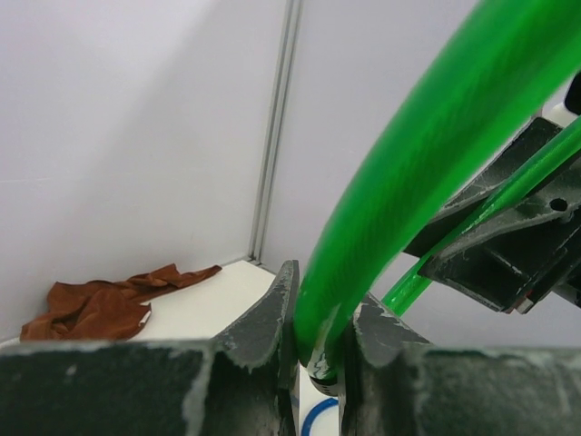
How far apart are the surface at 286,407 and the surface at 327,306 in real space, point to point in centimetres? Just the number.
2.2
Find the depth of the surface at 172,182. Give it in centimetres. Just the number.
81.2
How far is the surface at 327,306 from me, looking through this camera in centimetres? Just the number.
8.5
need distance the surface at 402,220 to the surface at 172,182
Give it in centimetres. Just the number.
78.8
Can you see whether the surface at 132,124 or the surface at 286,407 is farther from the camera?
surface at 132,124
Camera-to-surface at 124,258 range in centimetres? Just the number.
78.1
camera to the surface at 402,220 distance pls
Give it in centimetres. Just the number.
7.0
